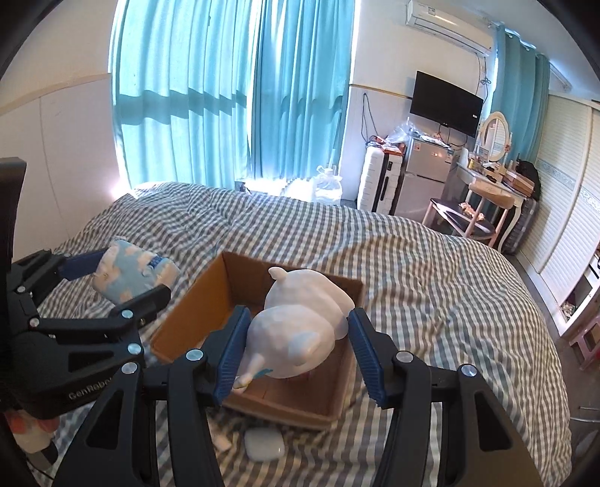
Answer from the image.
Operator: Tell me the depth offset from pixel 123,251 to pixel 284,129.
Robot: Roughly 1.91 m farther from the camera.
Operator: Tell me the depth offset from pixel 254,419 to pixel 338,156.
Robot: Roughly 1.86 m farther from the camera.
Operator: Tell me the depth offset from pixel 439,359 to pixel 327,105.
Robot: Roughly 1.59 m farther from the camera.
Operator: Determine the distance from pixel 338,156 to pixel 364,177.
Robot: Roughly 0.43 m.
Operator: For this image, is pixel 364,177 less than 1 m away from the camera? Reply YES or NO.
Robot: NO
Operator: How far is pixel 327,105 from pixel 284,129?
Robot: Estimated: 0.48 m.
